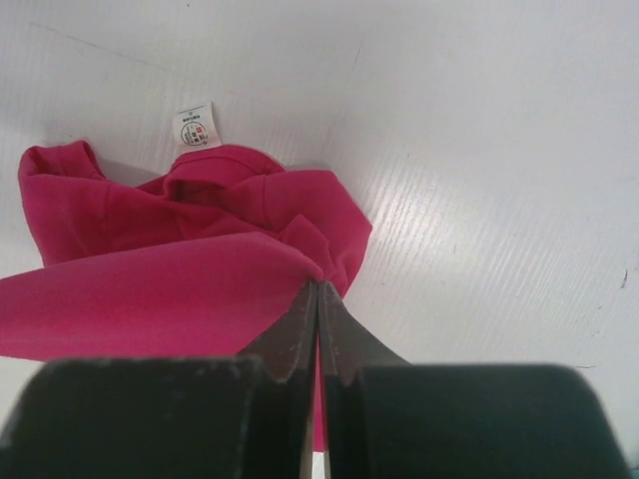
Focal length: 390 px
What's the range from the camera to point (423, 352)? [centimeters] Along the camera's viewing axis, point (423, 352) is 27.1 centimeters out.
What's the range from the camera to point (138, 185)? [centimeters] Along the camera's viewing axis, point (138, 185) is 24.6 centimeters out.
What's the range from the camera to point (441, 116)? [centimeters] Along the camera's viewing axis, point (441, 116) is 22.9 centimeters out.
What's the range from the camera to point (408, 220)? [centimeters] Along the camera's viewing axis, point (408, 220) is 24.6 centimeters out.
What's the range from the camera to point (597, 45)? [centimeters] Along the camera's viewing axis, point (597, 45) is 21.7 centimeters out.
